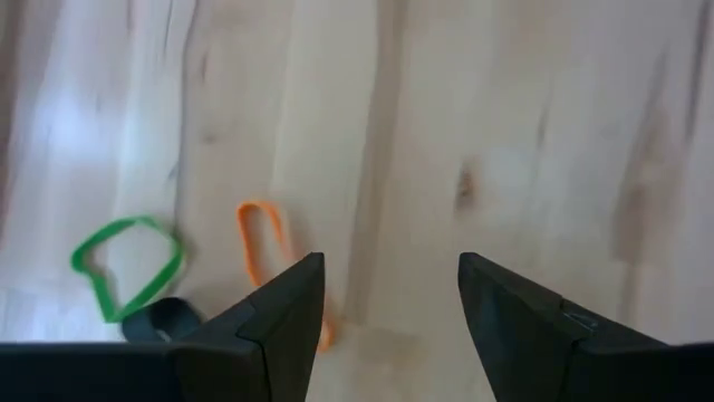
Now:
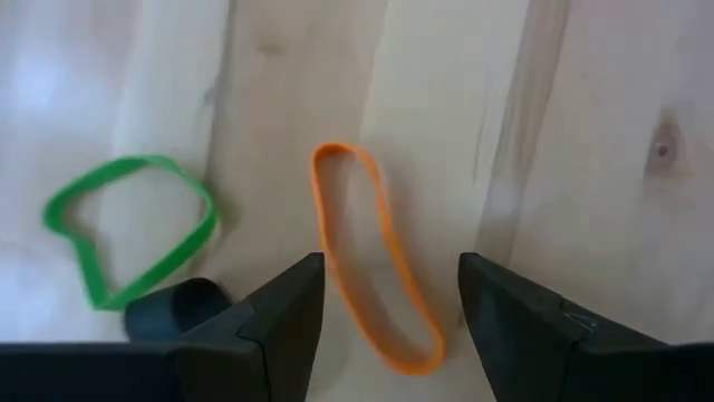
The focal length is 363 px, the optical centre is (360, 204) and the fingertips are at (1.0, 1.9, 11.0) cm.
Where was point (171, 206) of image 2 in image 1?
[152, 249]
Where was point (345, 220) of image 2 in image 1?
[262, 254]
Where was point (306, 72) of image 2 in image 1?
[232, 154]
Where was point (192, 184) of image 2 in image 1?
[164, 235]
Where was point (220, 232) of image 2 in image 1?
[185, 266]
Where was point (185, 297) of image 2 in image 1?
[160, 310]
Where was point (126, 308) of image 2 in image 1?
[123, 320]
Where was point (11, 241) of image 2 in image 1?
[50, 279]
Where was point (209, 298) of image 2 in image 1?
[180, 310]
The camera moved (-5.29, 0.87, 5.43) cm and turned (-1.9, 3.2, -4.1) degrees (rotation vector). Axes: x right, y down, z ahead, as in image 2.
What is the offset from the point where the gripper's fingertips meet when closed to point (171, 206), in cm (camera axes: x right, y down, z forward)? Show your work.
Match in image 1: (152, 249)
Lens distortion: small
With the camera's turn undone = (152, 249) rotated by (1.9, -3.2, 4.1) degrees = (122, 222)
Parallax in x = 122 - 171 = -49 px
Pixels from centre = 122 - 360 = -238 px
Depth = (focal length * move right - pixels from centre * move ahead) / parallax = (363 * (-5.29) - (-238) * 5.43) / (-49) = (-1920.27 - (-1292.34)) / (-49) = -627.93 / (-49) = 12.8 cm
Right of the camera = (x - centre x) * depth / focal length = (171 - 360) * 12.8 / 363 = -6.7 cm
Down from the camera = (y - centre y) * depth / focal length = (206 - 204) * 12.8 / 363 = 0.1 cm
Offset = (right, down, depth) - fingertips = (-6.7, 0.1, 12.8) - (1.0, 1.9, 11.0) = (-7.7, -1.8, 1.8) cm
If I closed now, would that point be between the fingertips? no
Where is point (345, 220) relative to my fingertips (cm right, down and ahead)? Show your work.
Match in image 1: (262, 254)
Lens distortion: small
With the camera's turn undone = (262, 254) rotated by (1.9, -3.2, 4.1) degrees = (237, 235)
Parallax in x = 237 - 345 = -108 px
Pixels from centre = 237 - 360 = -123 px
Depth = (focal length * move right - pixels from centre * move ahead) / parallax = (363 * (-5.29) - (-123) * 5.43) / (-108) = (-1920.27 - (-667.89)) / (-108) = -1252.38 / (-108) = 11.6 cm
Right of the camera = (x - centre x) * depth / focal length = (345 - 360) * 11.6 / 363 = -0.5 cm
Down from the camera = (y - centre y) * depth / focal length = (220 - 204) * 11.6 / 363 = 0.5 cm
Offset = (right, down, depth) - fingertips = (-0.5, 0.5, 11.6) - (1.0, 1.9, 11.0) = (-1.5, -1.4, 0.6) cm
If I closed now, would that point be between the fingertips? maybe
